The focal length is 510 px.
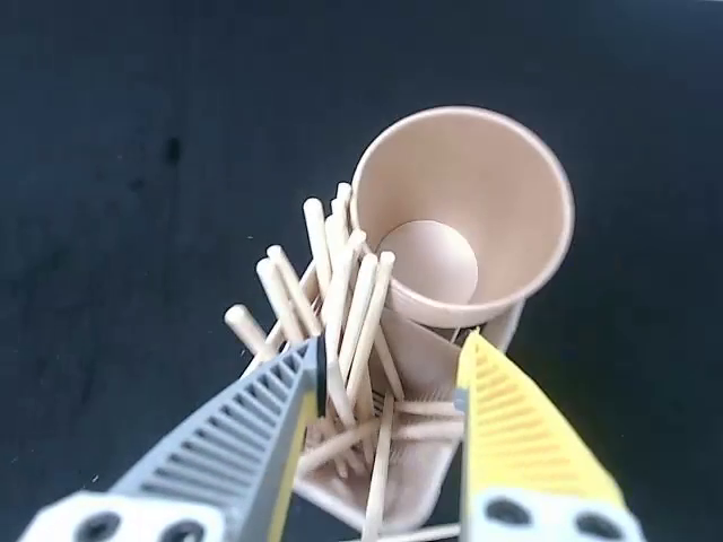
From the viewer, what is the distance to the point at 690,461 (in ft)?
1.08

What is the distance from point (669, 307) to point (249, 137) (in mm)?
330

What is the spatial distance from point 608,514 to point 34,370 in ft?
1.15

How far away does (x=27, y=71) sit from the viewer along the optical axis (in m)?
0.41

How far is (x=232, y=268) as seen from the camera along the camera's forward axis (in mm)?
358

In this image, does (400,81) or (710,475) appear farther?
(400,81)

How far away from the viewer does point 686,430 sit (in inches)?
13.19

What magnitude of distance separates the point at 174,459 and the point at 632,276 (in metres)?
0.37

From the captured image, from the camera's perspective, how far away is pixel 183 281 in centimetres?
35.3

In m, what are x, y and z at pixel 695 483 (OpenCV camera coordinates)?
(0.219, 0.139, 0.324)

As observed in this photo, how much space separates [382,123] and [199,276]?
0.601ft

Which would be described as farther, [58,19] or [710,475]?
[58,19]

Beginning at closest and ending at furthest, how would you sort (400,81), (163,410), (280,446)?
(280,446) < (163,410) < (400,81)

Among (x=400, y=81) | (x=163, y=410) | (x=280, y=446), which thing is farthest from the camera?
(x=400, y=81)

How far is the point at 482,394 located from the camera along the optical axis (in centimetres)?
10.2

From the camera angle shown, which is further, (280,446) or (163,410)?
(163,410)

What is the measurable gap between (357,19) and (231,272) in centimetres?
24.7

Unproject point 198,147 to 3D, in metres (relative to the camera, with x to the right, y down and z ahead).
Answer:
(-0.114, -0.089, 0.390)

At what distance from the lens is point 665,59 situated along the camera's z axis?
443 mm

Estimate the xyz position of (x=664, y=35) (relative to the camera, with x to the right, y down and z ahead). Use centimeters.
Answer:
(27.8, -20.1, 45.2)

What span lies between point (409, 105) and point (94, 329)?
0.28 m

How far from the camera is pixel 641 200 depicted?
39.3cm

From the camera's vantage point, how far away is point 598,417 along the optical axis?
0.34m
